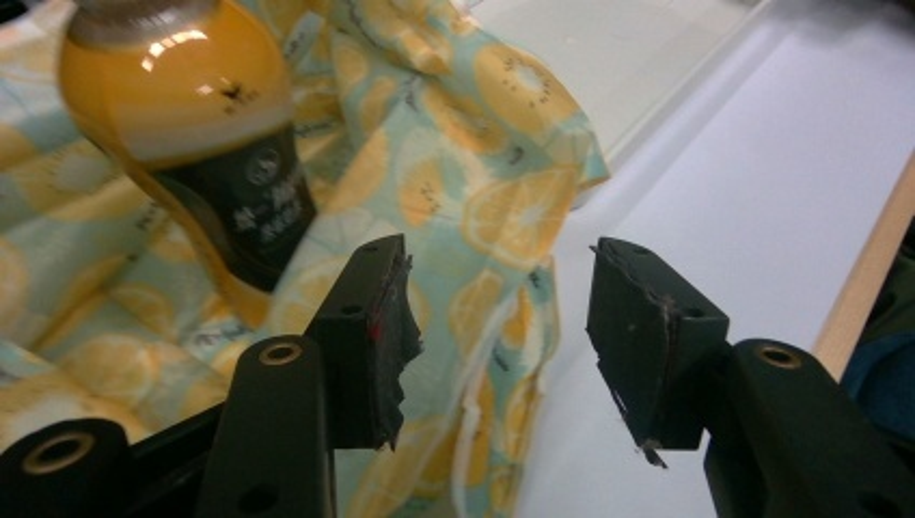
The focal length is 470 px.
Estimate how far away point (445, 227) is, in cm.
18.0
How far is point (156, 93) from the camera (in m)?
0.12
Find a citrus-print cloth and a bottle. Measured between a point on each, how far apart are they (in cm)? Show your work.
Citrus-print cloth: at (445, 143), depth ≈ 19.5 cm
Bottle: at (175, 89), depth ≈ 11.6 cm
Difference in the image plane ≈ 6.6 cm
Depth difference = 19.5 - 11.6 = 7.9 cm
Total distance = sqrt(difference in the image plane^2 + depth difference^2) = sqrt(6.6^2 + 7.9^2) = 10.3 cm
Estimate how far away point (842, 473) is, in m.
0.05
